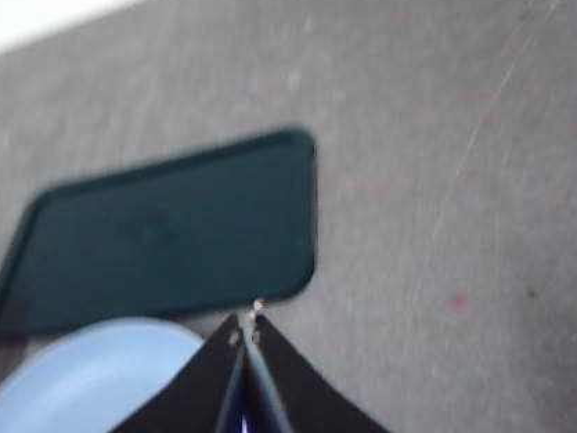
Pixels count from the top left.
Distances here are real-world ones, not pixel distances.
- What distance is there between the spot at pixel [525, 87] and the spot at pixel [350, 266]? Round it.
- 7in
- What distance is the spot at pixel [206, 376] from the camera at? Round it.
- 4in
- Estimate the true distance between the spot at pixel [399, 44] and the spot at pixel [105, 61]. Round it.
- 14in
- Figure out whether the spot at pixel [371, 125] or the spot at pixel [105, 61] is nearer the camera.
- The spot at pixel [371, 125]
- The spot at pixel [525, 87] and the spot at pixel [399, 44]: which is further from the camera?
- The spot at pixel [399, 44]
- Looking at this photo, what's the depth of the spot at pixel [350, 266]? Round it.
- 16in
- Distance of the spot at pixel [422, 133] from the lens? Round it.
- 18in
